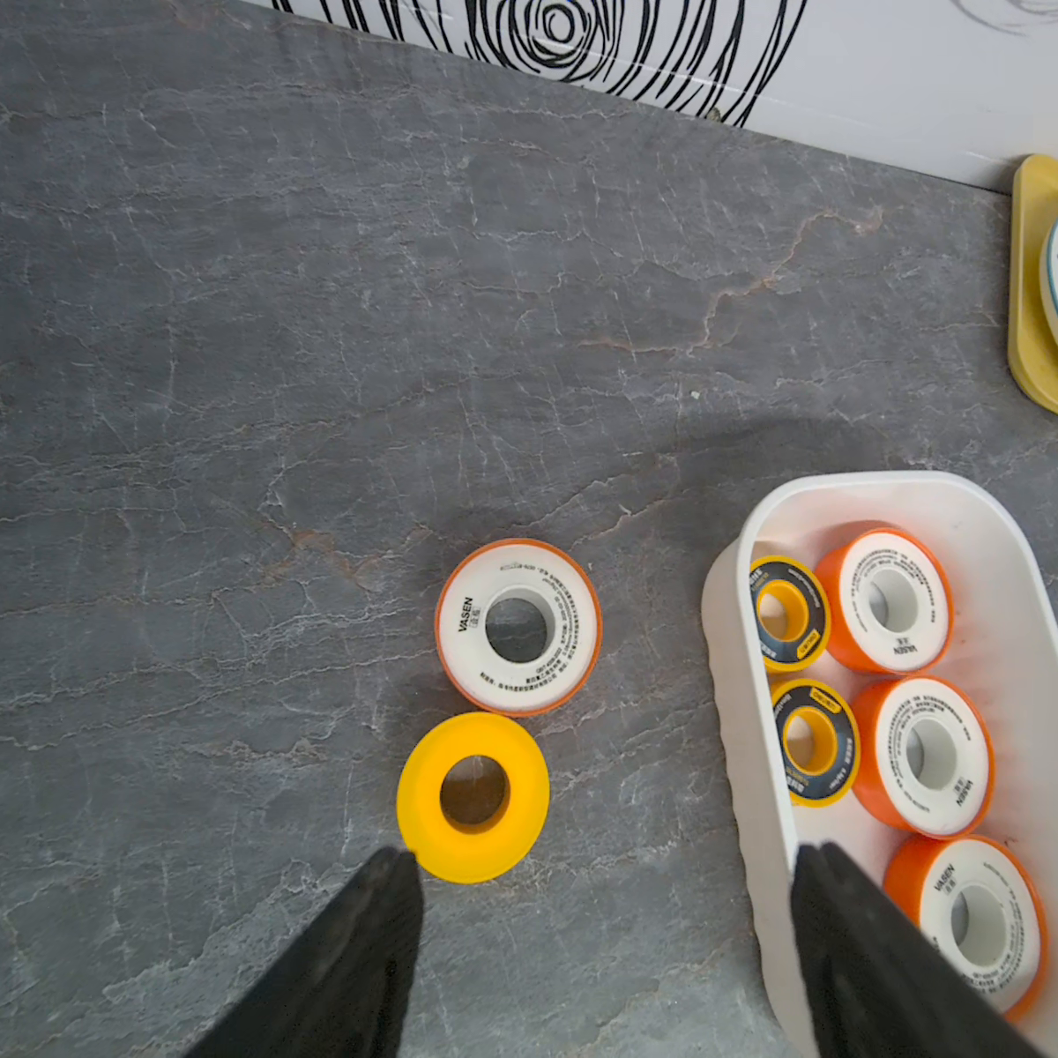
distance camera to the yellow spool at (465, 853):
22.3 cm
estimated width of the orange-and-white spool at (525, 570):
7.0 cm
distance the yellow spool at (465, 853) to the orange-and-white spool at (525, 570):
10.6 cm
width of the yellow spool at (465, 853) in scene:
5.8 cm
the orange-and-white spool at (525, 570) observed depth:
26.1 cm
